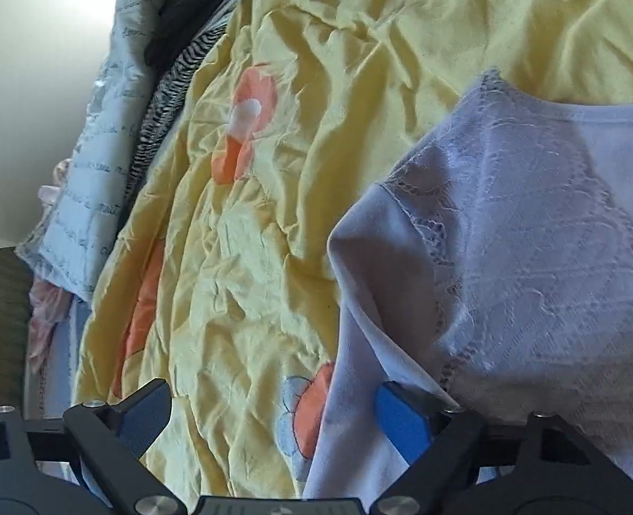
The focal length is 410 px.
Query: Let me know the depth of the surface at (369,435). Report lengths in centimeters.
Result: About 12.1 centimeters
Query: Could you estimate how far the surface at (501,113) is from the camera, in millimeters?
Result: About 122 millimeters
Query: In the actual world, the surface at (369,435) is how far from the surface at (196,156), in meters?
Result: About 0.302 meters
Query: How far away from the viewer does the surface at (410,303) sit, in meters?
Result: About 0.136 meters
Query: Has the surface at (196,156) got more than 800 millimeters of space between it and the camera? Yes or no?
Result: No
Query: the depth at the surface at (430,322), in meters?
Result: About 0.131 meters
